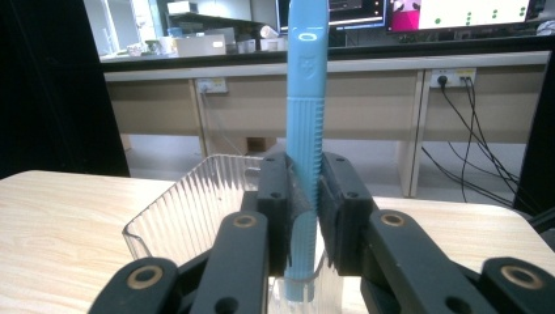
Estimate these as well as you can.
Prompt: Going by depth from the camera, is the point at (422, 241) the nearer one relative to the point at (190, 196)? (yes/no)
Response: Yes.

Prompt: Going by depth from the camera, is the point at (195, 127) the nearer one relative to the point at (516, 71)? (yes/no)
Response: No.

Prompt: Going by depth from the camera, is the point at (462, 100) the nearer one relative to the point at (358, 62)? (yes/no)
Response: No.

Prompt: Estimate the distance from the camera to the point at (274, 165). [centimetres]
Response: 9.0

Prompt: Distance of the point at (422, 241) relative to the point at (195, 127)? [centimetres]
Response: 157.5

